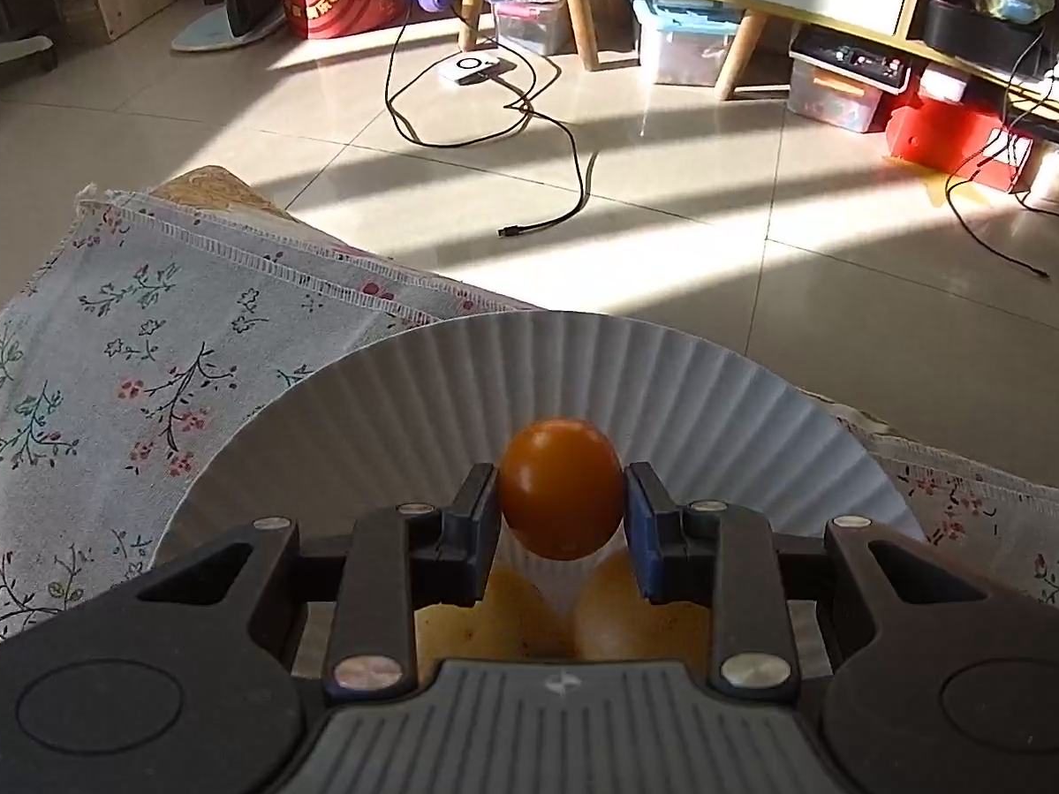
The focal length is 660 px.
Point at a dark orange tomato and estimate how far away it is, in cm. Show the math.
Position in the image: (558, 475)
Edges: (560, 419), (560, 560)
Apparent span = 560 - 419 = 141 px
Physical span ≈ 3.0 cm
Distance from the camera = focal length · physical span / apparent span = 660 · 3.0 / 141 = 14.0 cm
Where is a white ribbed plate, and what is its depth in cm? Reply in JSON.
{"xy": [397, 419], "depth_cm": 18.5}
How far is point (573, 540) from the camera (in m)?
0.13
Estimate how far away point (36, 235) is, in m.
0.78
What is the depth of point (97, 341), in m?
0.23
